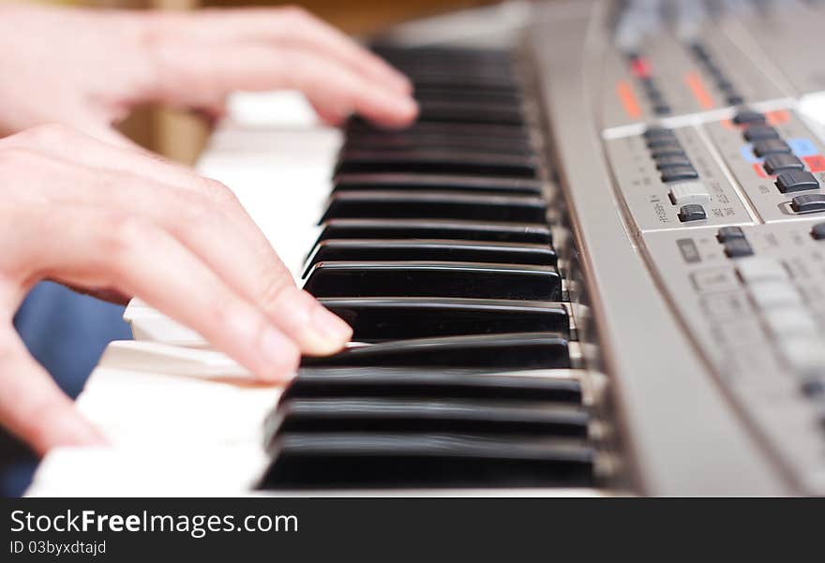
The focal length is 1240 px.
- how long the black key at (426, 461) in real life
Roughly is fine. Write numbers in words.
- Eight centimetres
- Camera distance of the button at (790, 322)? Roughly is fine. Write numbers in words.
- Thirty-two centimetres
